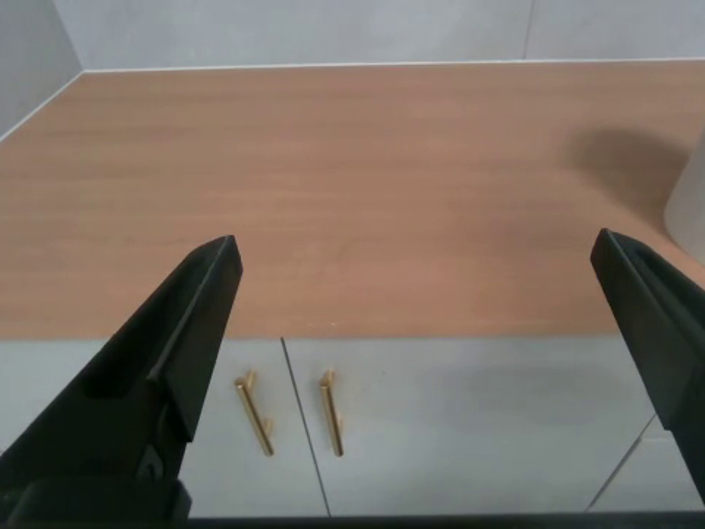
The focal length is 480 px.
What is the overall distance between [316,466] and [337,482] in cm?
6.0

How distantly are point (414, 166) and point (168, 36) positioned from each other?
1.740 feet

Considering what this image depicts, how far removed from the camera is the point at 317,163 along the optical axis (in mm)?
582

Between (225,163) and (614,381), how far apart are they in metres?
0.49

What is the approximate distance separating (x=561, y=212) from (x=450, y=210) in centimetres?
11.5

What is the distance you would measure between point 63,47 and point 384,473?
2.759 feet

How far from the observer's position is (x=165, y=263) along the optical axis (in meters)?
0.46

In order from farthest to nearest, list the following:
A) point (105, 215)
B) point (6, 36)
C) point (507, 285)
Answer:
point (6, 36), point (105, 215), point (507, 285)

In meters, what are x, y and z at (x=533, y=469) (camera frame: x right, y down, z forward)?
(0.232, 0.262, 0.594)

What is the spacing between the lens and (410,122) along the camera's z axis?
65.5 cm

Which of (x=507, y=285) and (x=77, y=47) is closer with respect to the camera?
(x=507, y=285)

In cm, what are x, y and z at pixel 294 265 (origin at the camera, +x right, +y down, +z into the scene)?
(-5.3, 0.0, 44.7)

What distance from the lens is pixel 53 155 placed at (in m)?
0.64

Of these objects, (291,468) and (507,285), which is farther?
(291,468)

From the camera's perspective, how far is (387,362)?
414 mm

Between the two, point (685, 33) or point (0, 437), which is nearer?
point (0, 437)

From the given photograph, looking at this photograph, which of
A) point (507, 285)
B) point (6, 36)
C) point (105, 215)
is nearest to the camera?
point (507, 285)

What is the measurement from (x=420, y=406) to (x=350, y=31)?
2.037ft

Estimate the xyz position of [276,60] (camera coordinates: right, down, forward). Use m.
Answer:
(-0.130, -0.352, 0.841)

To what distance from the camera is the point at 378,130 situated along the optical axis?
0.64 meters

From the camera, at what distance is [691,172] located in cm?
40.3

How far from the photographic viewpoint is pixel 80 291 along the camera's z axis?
1.452 feet

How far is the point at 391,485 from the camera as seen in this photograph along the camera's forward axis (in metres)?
0.65
